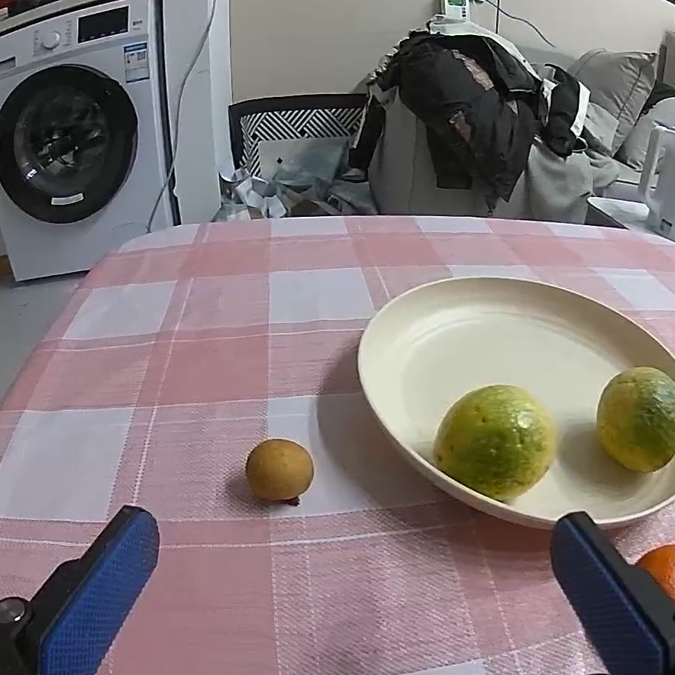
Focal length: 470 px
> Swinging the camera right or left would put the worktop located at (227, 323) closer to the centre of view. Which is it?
left
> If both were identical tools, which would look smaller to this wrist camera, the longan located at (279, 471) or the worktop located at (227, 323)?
the worktop
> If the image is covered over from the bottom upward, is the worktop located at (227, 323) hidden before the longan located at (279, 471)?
no
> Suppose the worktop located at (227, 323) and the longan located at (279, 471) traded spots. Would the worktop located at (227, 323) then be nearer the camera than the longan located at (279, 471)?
yes
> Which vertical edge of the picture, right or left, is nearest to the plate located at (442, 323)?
right
